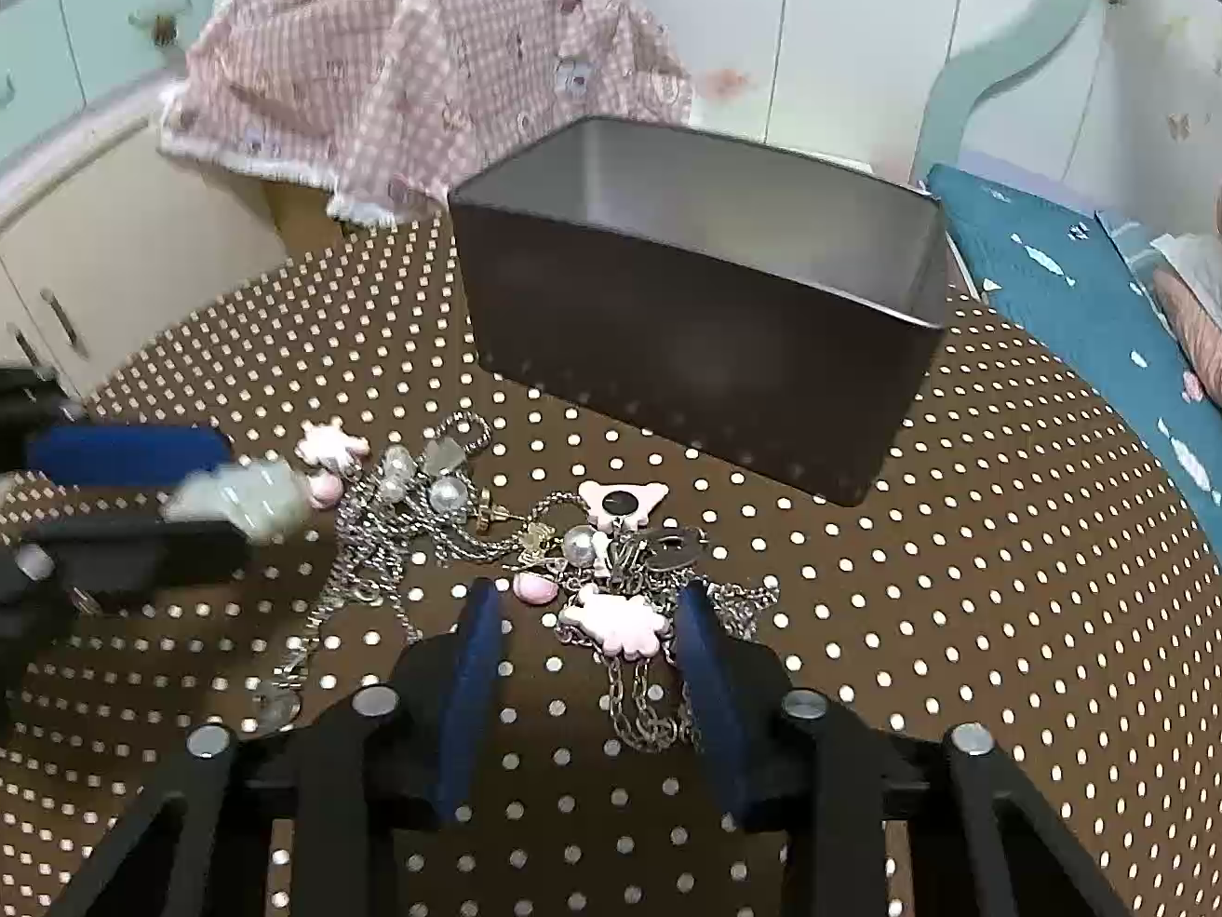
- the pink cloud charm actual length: 24 millimeters
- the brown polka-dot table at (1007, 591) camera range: 138 millimeters
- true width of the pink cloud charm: 15 millimeters
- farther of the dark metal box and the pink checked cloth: the pink checked cloth
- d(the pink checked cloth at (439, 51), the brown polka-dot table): 754 millimeters
